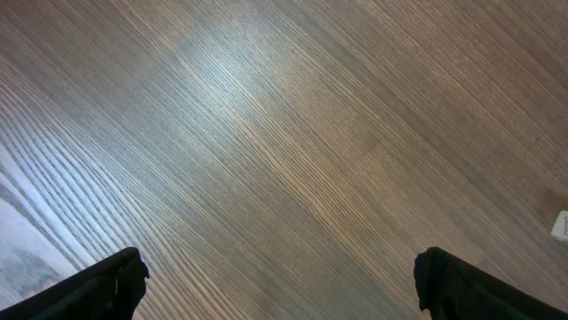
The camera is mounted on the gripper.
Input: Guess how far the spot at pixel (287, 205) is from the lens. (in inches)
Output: roughly 11.5 inches
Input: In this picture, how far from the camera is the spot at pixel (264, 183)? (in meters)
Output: roughly 0.293 meters
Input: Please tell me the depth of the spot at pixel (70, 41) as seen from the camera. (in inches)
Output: roughly 11.5 inches
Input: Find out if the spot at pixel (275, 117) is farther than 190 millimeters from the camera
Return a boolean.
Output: true
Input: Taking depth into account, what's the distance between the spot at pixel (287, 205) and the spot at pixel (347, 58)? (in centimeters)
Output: roughly 16.3 centimeters
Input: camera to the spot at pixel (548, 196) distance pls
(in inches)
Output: roughly 11.8 inches
